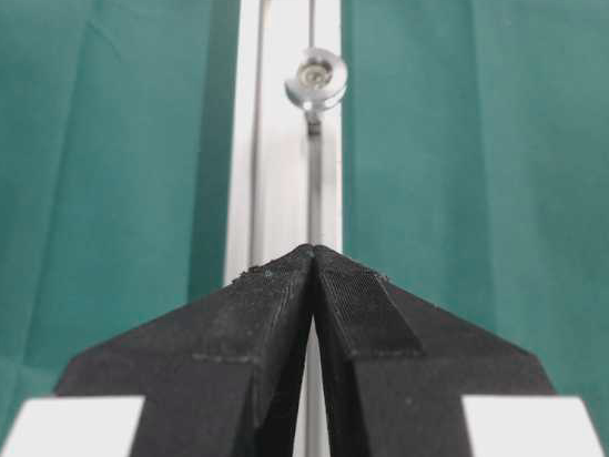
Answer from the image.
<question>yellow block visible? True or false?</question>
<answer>False.</answer>
<question>Is the gap between the camera and the surface at [74, 22] smaller than 28 centimeters? True or false?</question>
<answer>False.</answer>
